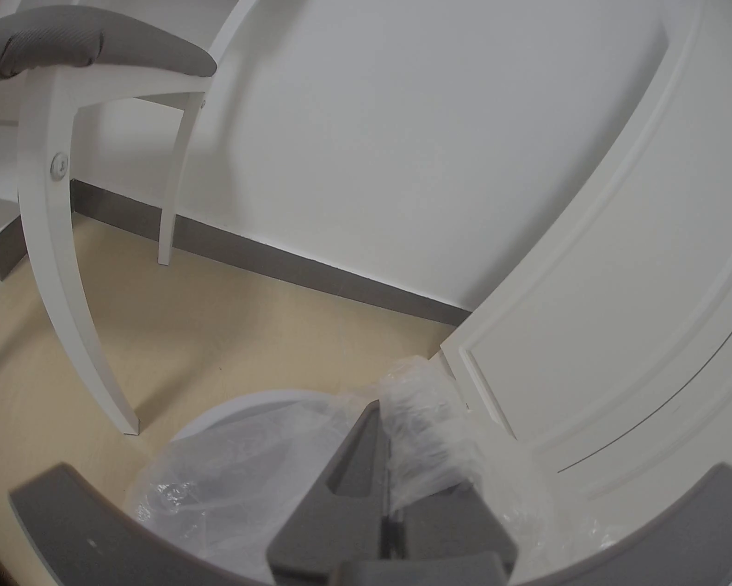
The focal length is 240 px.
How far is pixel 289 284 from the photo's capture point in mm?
657

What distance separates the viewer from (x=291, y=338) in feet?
1.729

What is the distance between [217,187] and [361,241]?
0.375 meters

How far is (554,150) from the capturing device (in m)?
0.495

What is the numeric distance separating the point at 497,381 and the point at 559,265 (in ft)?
0.915

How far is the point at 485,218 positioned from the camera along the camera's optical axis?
633 millimetres

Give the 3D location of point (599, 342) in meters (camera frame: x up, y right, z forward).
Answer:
(-0.092, 0.395, 0.291)

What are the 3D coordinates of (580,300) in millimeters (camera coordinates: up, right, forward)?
(-19, 391, 338)

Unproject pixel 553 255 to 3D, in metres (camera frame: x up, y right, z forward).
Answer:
(0.075, 0.385, 0.400)

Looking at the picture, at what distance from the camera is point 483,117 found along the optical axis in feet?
1.417

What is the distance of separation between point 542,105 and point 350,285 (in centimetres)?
74.3

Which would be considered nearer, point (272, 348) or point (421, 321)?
point (272, 348)

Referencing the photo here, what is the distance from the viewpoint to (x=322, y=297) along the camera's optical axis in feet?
2.262

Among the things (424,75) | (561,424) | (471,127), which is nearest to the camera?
(561,424)

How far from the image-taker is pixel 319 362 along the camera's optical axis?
0.518m

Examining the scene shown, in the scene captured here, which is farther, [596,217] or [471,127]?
[471,127]

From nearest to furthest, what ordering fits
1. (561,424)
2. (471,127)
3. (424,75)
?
(561,424), (424,75), (471,127)

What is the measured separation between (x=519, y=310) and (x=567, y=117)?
579 millimetres

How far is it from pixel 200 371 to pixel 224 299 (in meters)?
0.184

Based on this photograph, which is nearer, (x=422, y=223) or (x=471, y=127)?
(x=471, y=127)

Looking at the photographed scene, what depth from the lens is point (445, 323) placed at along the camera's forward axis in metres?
0.938

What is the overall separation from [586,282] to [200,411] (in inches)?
27.58

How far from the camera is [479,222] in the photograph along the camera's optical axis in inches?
25.22
